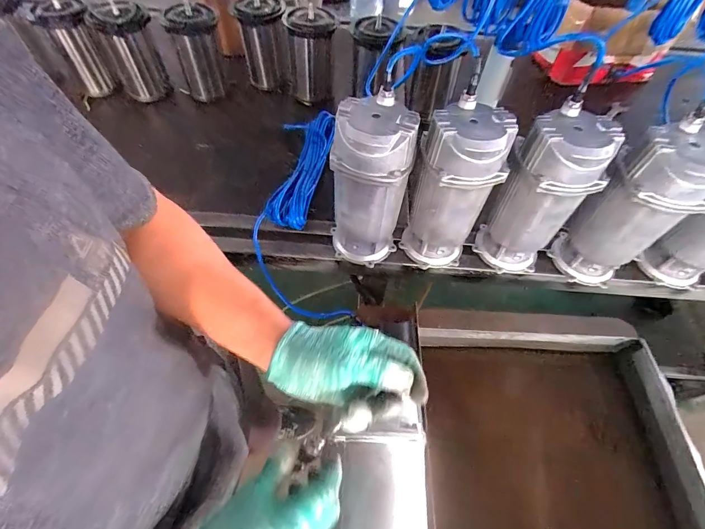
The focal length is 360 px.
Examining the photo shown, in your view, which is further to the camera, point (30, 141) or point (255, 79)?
point (255, 79)

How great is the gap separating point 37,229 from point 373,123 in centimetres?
42.6

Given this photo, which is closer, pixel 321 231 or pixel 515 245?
pixel 515 245

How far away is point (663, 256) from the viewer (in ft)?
2.331

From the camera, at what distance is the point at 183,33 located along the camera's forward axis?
956 millimetres

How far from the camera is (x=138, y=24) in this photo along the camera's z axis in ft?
3.078

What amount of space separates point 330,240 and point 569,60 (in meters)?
1.020

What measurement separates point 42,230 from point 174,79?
3.369 ft

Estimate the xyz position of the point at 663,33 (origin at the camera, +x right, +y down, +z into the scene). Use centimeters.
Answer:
(64.8, -48.2, 74.0)

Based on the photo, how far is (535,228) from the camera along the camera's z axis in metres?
0.631

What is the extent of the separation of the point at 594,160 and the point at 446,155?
205 mm

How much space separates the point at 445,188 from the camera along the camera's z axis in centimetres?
55.9

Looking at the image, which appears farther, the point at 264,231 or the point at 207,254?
the point at 264,231

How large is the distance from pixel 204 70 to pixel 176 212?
83.5cm

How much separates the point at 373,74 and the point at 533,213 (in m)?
0.655

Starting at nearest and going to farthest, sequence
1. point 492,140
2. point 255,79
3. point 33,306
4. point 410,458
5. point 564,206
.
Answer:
point 33,306 < point 410,458 < point 492,140 < point 564,206 < point 255,79

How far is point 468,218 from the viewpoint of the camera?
62.2 centimetres

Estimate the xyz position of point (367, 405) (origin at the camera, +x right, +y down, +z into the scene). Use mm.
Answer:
(15, 136, 342)

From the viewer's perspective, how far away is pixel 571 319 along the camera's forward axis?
668 millimetres

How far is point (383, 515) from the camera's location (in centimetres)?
40.5

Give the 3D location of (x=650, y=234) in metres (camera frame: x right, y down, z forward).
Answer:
(0.497, -0.051, 0.592)

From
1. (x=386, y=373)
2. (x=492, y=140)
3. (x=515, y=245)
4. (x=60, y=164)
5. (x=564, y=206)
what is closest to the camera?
(x=60, y=164)

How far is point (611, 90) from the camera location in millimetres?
1131
